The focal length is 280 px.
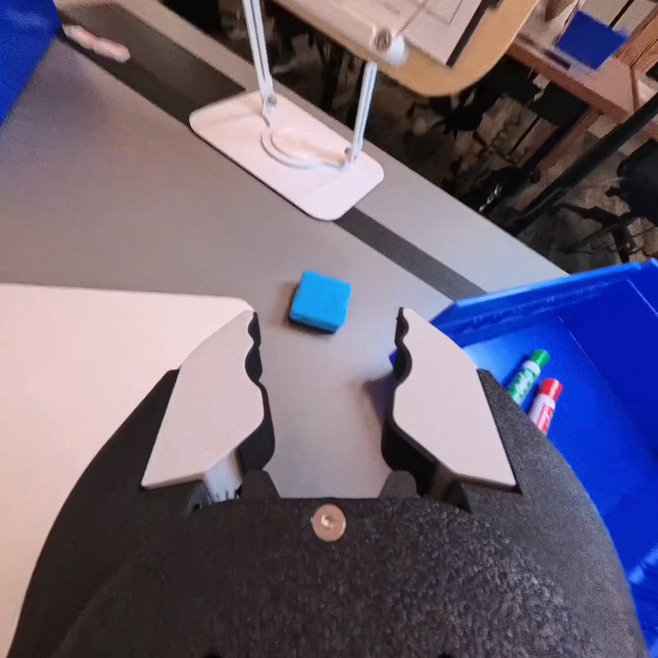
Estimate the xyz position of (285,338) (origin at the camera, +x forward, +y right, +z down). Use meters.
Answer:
(0.249, -0.039, 0.008)

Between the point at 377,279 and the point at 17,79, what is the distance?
0.429m

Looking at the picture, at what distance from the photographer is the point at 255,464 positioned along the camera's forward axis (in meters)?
0.072

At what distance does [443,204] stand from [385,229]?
0.424 feet

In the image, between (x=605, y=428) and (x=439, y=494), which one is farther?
(x=605, y=428)

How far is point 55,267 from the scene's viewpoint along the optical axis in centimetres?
22.3

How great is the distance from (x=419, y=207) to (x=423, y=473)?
39.9 centimetres

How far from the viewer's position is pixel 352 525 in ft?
0.161

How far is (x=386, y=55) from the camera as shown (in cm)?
20.5

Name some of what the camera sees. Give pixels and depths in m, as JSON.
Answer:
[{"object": "blue bin", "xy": [587, 355], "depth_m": 0.340}, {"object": "green marker", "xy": [527, 377], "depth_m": 0.279}, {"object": "eraser", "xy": [320, 301], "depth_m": 0.252}, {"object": "red marker", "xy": [544, 398], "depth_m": 0.274}]

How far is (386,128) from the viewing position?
1923mm

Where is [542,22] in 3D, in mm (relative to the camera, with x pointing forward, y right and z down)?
(1254, 971, -1393)

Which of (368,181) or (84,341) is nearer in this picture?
(84,341)

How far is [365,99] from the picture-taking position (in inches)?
11.23

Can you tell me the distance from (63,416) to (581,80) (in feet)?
5.371

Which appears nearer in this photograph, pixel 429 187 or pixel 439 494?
pixel 439 494

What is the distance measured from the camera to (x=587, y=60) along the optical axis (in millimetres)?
1100

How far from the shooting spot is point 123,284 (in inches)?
9.09
